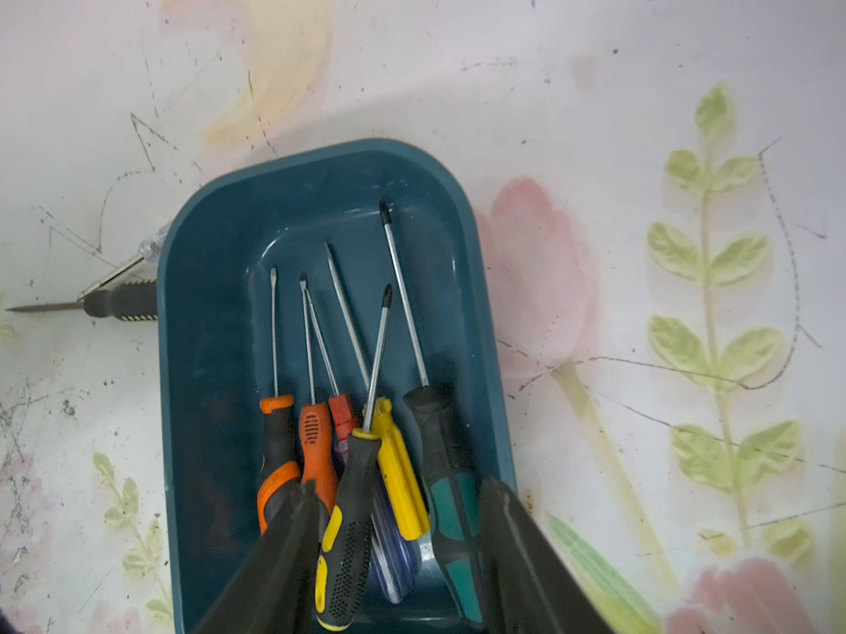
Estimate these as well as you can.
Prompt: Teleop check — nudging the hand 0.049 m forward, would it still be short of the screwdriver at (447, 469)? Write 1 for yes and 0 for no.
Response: 1

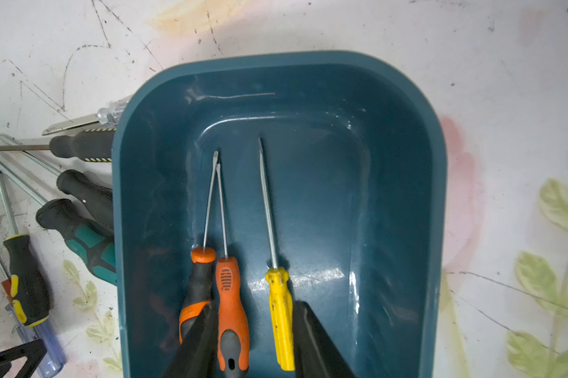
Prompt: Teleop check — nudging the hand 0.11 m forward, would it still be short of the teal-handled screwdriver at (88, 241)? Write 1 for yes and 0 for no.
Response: 0

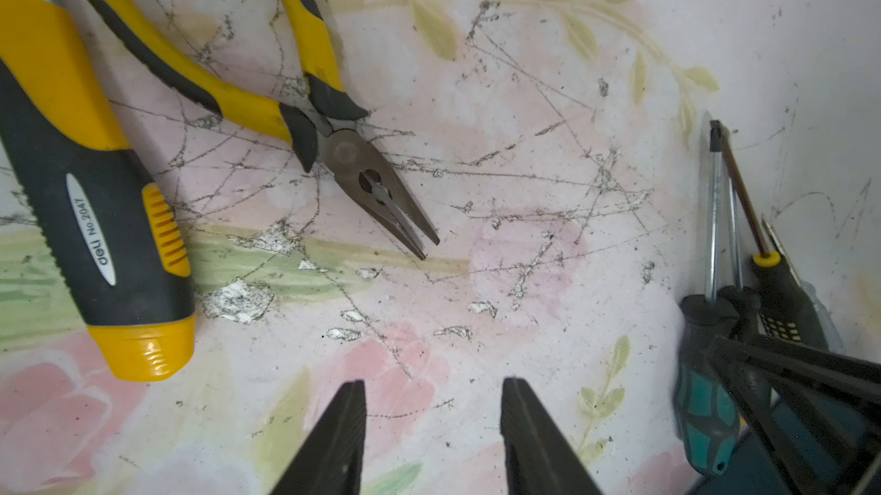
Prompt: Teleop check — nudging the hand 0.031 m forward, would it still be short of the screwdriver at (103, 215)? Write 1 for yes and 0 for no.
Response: 1

